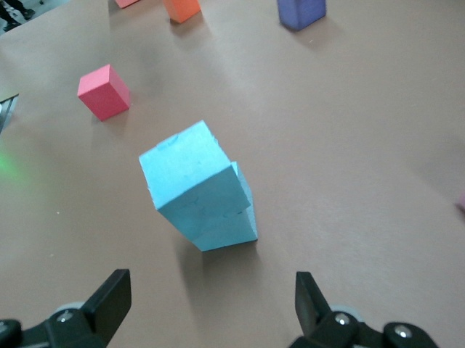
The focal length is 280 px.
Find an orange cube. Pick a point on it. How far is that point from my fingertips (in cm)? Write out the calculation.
Where the fingertips would meet: pixel (215, 277), depth ≈ 16.4 cm
Orange cube: pixel (186, 12), depth ≈ 64.4 cm
Forward = object depth - fingertip depth = 64.4 - 16.4 = 48.0 cm
Right of the fingertips ≈ -10.0 cm
Down from the fingertips ≈ -43.6 cm
Distance = √(forward² + right² + down²) = √(48.0² + (-10.0)² + (-43.6)²) = 65.6 cm
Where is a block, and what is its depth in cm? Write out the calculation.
Position in the image: (102, 90)
Edge pixels: (93, 72), (114, 115)
Span in the image = √((114 - 93)² + (115 - 72)²) = 48 px
Real span ≈ 8.1 cm
Distance from the camera = focal length · real span / span in the image = 280 · 8.1 / 48 = 47.2 cm
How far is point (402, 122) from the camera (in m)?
0.315
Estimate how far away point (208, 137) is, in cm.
21.6
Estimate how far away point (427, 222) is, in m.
0.248
